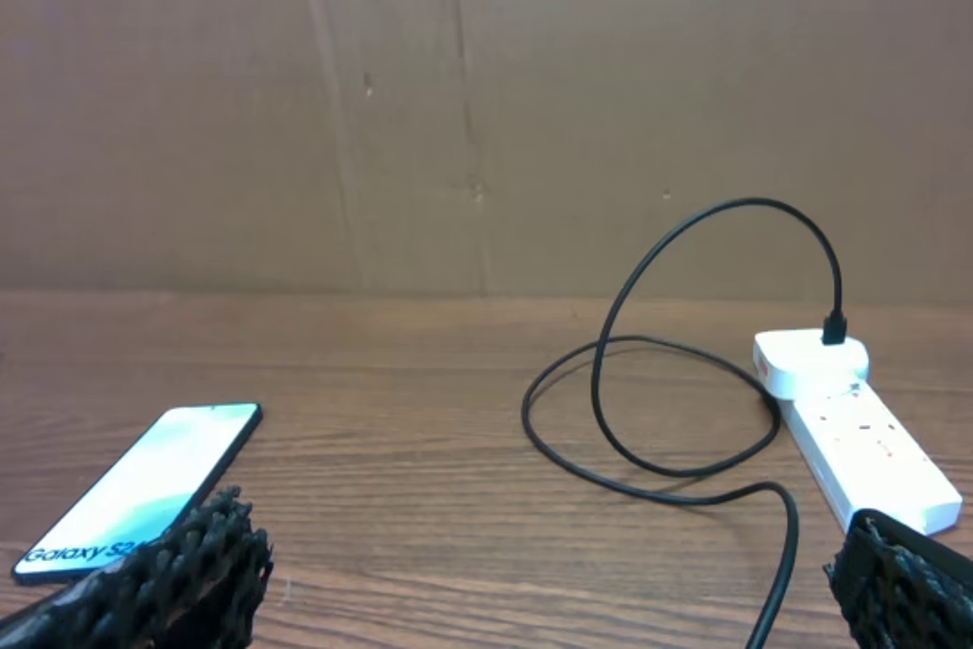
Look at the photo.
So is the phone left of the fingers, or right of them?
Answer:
Left.
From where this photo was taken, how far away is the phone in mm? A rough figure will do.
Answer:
About 379 mm.
